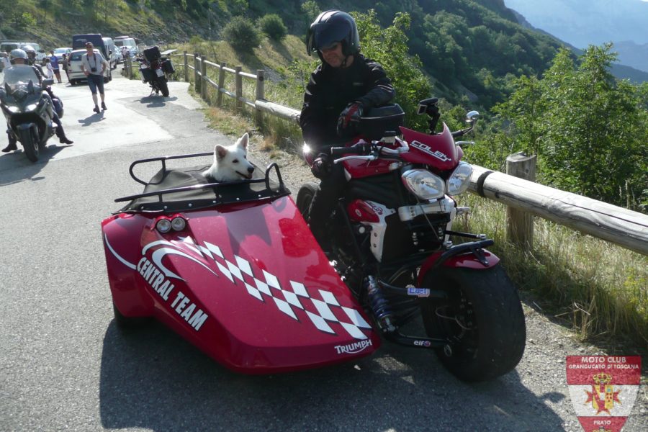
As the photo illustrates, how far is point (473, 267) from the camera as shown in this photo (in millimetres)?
2811

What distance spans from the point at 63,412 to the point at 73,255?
8.43 feet

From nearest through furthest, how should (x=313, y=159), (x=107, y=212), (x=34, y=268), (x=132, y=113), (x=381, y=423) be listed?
(x=381, y=423) < (x=313, y=159) < (x=34, y=268) < (x=107, y=212) < (x=132, y=113)

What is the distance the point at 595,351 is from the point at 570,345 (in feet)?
0.48

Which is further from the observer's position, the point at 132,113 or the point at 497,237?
the point at 132,113

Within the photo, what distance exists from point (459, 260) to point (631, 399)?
1201mm

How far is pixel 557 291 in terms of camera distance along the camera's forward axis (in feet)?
12.9

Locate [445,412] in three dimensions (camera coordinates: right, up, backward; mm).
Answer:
(629, -1017, -2764)

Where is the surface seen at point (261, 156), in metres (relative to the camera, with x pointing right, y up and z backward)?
(-1.06, 1.01, -9.03)

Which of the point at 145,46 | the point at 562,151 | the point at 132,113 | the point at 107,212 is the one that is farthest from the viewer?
the point at 145,46

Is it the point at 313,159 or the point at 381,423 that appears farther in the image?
the point at 313,159

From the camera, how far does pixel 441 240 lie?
10.8ft

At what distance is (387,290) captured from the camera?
10.3 feet

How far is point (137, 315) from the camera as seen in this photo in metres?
3.36

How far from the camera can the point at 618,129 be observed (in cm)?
775

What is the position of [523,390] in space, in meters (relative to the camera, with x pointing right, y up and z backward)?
(1.11, -0.98, -2.98)

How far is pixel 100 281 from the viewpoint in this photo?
14.8ft

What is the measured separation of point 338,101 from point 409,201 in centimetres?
129

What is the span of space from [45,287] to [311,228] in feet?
7.66

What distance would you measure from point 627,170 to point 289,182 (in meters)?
4.86

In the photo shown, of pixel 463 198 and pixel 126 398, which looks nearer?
pixel 126 398

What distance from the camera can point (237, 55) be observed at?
58562 millimetres

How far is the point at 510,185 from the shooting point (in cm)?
414
